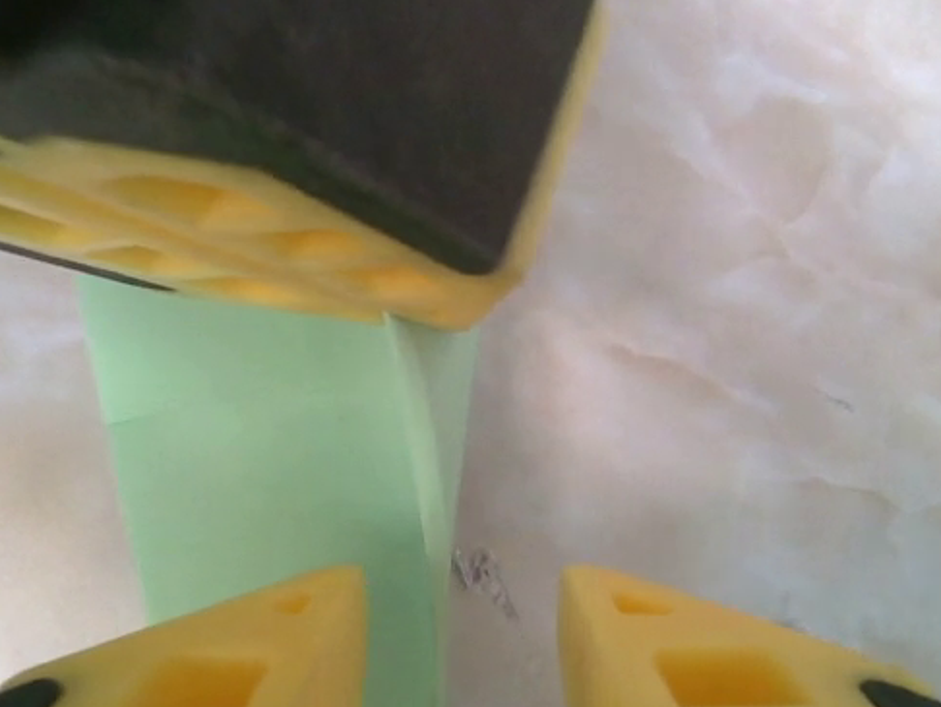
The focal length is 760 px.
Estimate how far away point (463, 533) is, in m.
0.12
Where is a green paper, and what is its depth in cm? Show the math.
Position in the image: (289, 442)
Opposite edges: (125, 514), (449, 545)
Size in the image = √((449 − 125)² + (545 − 514)²) = 325 px
True size ≈ 5.0 cm
Distance = focal length × true size / size in the image = 760 × 5.0 / 325 = 11.7 cm
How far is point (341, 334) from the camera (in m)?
0.12
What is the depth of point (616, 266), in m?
0.14
